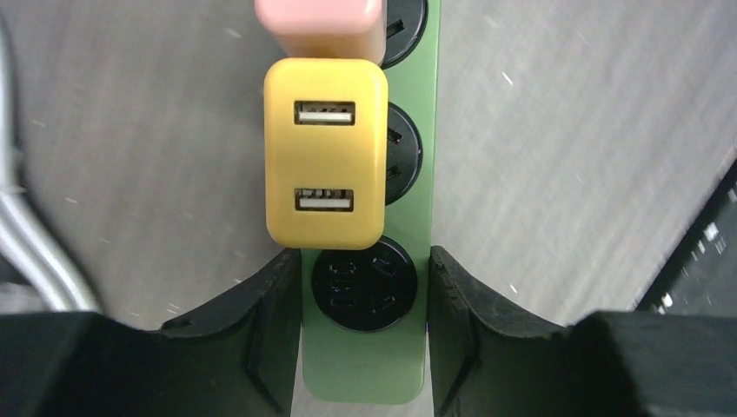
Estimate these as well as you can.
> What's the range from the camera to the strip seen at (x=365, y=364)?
It's 0.142 meters away.
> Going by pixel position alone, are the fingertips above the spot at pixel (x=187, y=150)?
No.
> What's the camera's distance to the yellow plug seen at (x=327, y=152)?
0.082 meters.
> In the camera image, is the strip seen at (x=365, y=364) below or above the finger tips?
The strip seen at (x=365, y=364) appears below the finger tips in the camera image.
